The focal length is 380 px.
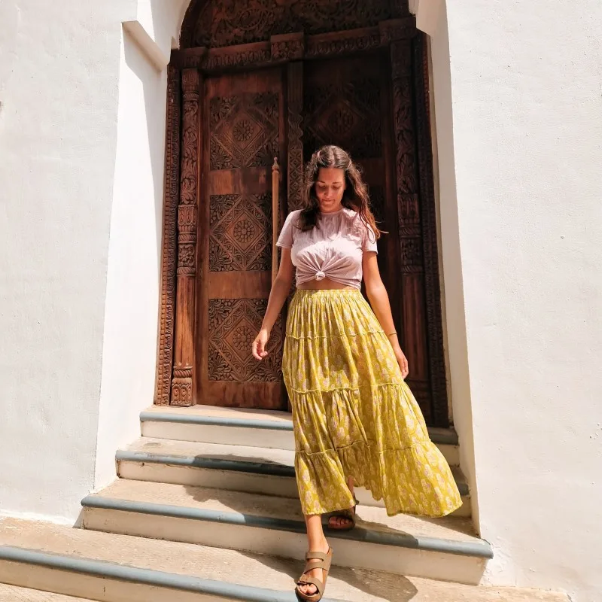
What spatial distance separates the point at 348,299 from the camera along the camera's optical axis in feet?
5.32

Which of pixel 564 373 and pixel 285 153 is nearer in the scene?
pixel 564 373

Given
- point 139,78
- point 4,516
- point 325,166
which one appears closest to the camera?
point 325,166

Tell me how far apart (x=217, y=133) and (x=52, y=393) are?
214 centimetres

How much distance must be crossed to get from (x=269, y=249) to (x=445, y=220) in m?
1.23

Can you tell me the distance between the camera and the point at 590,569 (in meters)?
1.56

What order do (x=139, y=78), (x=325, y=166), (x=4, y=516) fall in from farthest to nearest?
(x=139, y=78), (x=4, y=516), (x=325, y=166)

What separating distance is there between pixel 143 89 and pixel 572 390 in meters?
3.04

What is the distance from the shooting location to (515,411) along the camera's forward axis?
167cm

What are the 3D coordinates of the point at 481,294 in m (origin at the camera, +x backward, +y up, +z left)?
(-1.74, 0.03, -0.82)

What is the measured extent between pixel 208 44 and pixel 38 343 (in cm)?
253

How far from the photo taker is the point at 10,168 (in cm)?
238

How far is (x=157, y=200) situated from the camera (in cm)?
274

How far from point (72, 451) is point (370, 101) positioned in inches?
116

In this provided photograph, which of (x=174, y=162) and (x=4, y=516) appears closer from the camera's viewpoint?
(x=4, y=516)

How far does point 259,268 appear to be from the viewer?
2781 mm

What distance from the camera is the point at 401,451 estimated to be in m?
1.51

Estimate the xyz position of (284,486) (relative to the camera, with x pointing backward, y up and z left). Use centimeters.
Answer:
(-197, -96, 9)

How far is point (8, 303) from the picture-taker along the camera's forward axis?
2.26 meters

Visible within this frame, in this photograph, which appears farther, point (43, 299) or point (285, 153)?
point (285, 153)

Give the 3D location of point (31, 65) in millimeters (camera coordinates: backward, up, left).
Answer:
(-2430, 1502, 1718)

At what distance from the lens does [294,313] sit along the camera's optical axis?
1.67m

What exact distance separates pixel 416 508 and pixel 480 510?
1.28 ft
